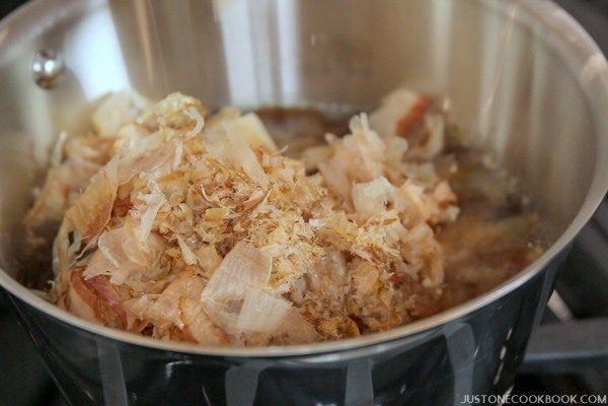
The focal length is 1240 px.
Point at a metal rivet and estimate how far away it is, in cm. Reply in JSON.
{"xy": [47, 68], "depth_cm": 38.7}
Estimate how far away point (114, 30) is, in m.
0.399
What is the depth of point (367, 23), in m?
0.412
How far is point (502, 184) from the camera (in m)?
0.399
